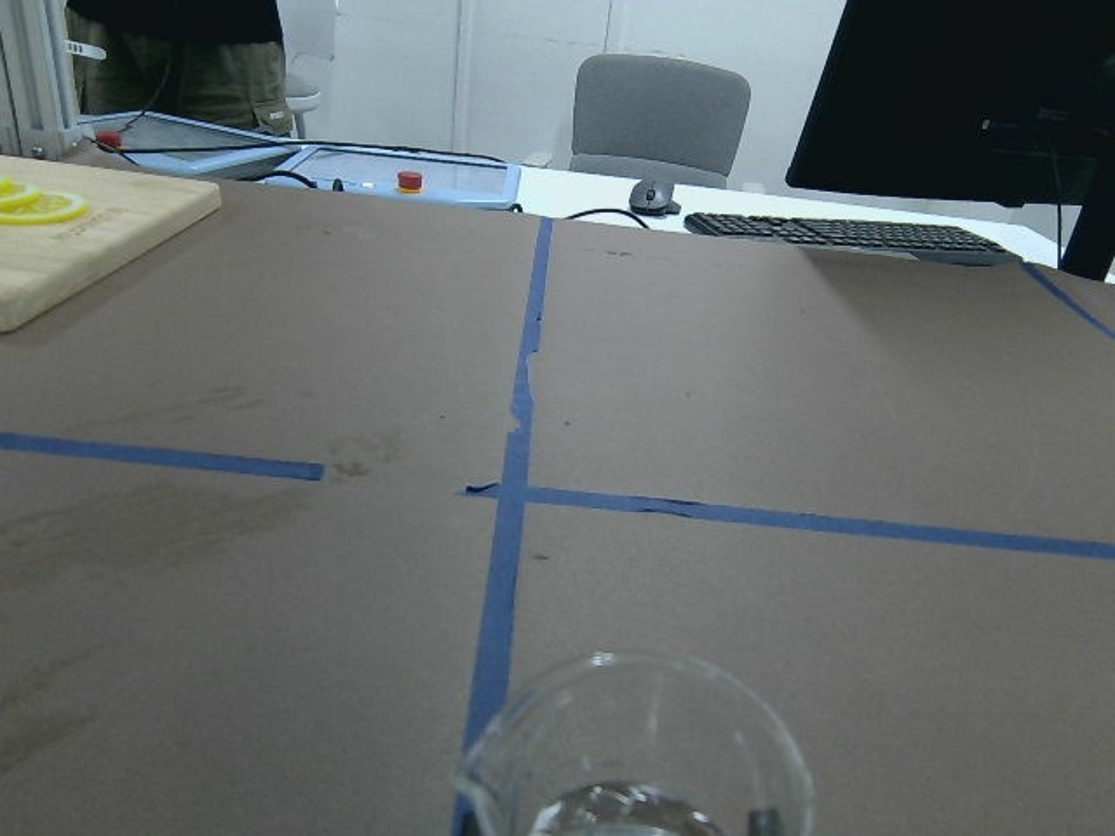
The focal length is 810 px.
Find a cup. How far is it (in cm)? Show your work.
Location: (636, 741)
Edges: (474, 743), (795, 743)
Span in pixels = 795 - 474 = 321 px
Physical span ≈ 8.5 cm
Depth = focal length · physical span / span in pixels = 810 · 8.5 / 321 = 21.4 cm
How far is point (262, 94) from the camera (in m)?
1.585
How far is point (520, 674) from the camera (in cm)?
22.8
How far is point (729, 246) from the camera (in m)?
0.645
